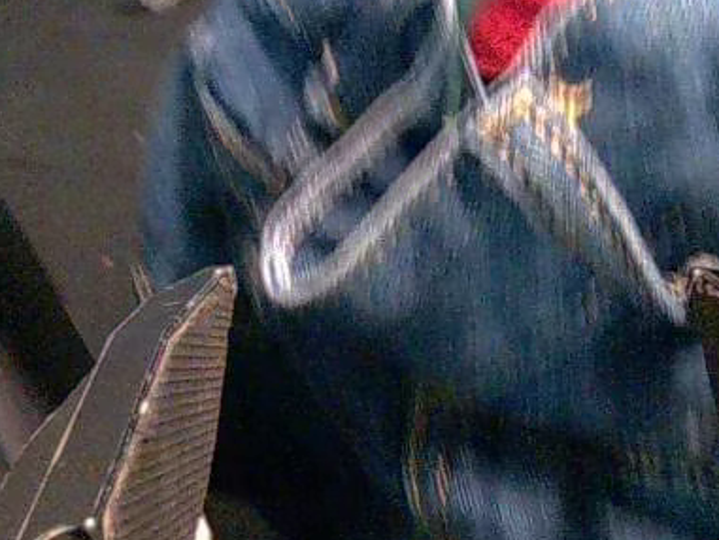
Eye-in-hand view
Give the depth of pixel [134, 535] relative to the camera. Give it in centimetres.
7.6 centimetres
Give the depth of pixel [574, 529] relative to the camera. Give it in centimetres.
12.6 centimetres
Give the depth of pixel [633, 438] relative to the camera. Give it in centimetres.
12.0 centimetres
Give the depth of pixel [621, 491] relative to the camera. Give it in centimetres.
12.3 centimetres
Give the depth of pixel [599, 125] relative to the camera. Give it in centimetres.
10.6 centimetres
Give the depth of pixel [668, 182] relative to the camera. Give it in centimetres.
10.7 centimetres
